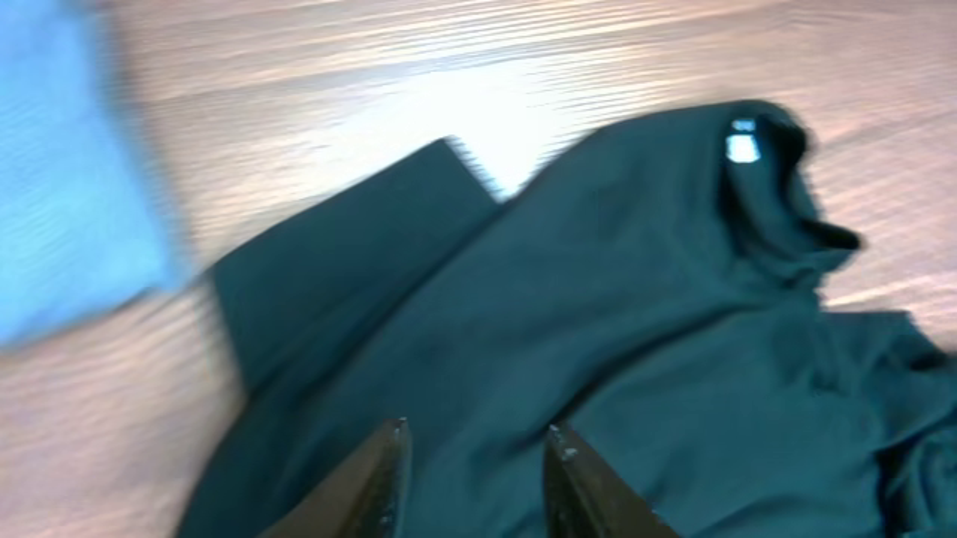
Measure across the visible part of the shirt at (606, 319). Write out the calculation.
Physical size ≈ 45.9 cm
Edge pixels: (223, 319), (909, 319)
Size in pixels = 909 - 223 = 686 px
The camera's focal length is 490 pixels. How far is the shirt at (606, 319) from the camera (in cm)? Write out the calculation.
Distance = focal length × physical size / size in pixels = 490 × 45.9 / 686 = 32.8 cm
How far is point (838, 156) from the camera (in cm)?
35.3
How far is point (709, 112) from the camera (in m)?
0.33
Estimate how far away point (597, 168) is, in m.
0.31
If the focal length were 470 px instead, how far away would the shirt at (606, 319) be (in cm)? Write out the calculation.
Distance = focal length × physical size / size in pixels = 470 × 45.9 / 686 = 31.4 cm
